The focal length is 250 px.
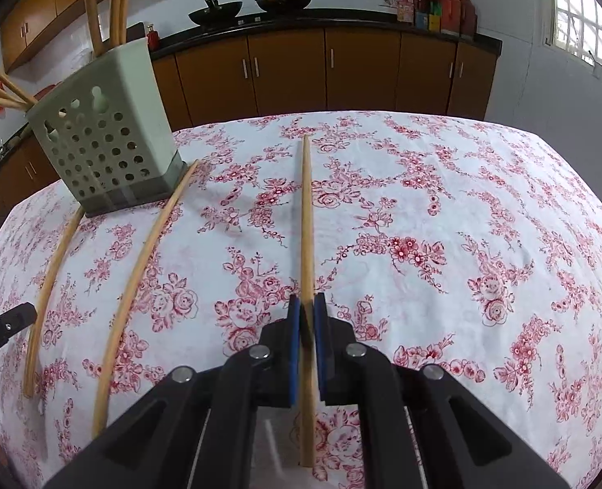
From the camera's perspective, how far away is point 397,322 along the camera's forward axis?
0.119 metres

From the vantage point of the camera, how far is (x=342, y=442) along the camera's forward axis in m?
0.084

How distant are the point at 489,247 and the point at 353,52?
1278mm

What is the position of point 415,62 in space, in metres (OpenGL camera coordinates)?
(0.617, 0.996, -0.992)

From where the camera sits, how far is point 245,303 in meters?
0.133

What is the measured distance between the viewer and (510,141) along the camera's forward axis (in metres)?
0.264

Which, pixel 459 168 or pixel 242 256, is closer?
pixel 242 256

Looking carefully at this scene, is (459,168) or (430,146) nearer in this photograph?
(459,168)

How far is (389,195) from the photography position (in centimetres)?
18.3

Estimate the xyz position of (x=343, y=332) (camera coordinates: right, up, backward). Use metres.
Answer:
(0.017, -0.034, -0.093)

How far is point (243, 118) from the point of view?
3.954ft

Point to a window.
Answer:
(584, 13)

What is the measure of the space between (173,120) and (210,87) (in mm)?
282

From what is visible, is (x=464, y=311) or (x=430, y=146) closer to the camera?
(x=464, y=311)

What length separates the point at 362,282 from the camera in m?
0.136

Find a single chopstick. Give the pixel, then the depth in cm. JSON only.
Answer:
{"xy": [306, 212], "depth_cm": 17.2}

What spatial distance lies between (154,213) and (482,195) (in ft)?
0.951

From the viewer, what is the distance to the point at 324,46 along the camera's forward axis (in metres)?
0.941

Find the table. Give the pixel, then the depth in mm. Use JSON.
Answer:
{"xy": [470, 229], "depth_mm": 156}

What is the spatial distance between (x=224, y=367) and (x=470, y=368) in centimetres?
11.7
